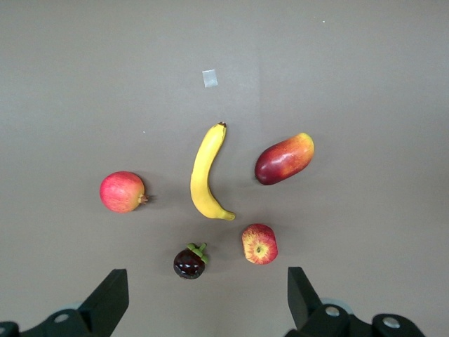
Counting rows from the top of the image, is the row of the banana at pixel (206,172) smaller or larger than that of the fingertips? smaller
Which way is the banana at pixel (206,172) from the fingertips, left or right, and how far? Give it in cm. left: 2.7
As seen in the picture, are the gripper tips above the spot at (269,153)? no
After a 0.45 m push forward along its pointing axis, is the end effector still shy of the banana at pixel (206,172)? no
